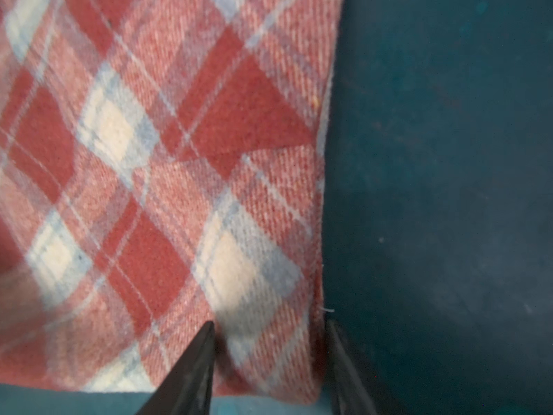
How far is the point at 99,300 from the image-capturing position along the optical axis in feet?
0.40

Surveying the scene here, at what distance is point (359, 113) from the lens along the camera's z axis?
93 millimetres

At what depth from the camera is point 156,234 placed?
0.11 m

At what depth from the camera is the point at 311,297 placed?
3.79 inches

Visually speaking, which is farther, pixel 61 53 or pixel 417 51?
pixel 61 53

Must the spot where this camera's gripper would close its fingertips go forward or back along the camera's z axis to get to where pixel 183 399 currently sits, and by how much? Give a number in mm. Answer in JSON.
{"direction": "back", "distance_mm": 35}

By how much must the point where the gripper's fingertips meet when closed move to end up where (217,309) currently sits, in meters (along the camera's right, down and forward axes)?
(-0.021, -0.008, 0.007)

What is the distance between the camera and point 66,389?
0.381ft

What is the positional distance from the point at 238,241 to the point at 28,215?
13.6 cm

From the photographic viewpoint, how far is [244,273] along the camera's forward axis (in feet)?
0.31

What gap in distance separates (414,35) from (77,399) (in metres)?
0.25

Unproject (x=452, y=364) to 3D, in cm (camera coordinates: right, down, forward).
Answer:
(6.4, 5.4, 9.0)

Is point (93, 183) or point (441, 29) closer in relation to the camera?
point (441, 29)

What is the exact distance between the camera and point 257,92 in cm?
8.6

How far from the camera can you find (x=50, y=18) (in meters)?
0.11

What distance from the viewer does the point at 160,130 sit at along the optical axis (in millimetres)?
97

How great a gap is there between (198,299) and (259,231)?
43 millimetres

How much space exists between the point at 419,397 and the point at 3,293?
0.22m

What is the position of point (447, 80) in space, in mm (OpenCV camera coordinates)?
(61, -42, 86)

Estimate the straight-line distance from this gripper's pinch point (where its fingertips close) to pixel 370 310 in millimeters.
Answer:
44

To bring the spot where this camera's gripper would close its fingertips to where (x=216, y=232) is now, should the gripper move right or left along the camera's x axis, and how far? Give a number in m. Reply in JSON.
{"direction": "left", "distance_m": 0.020}

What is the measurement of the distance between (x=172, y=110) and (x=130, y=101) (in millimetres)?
23

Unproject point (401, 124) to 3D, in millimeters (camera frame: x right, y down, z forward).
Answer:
(47, -29, 91)

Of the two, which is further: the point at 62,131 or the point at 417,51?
the point at 62,131

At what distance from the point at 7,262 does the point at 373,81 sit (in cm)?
22.1
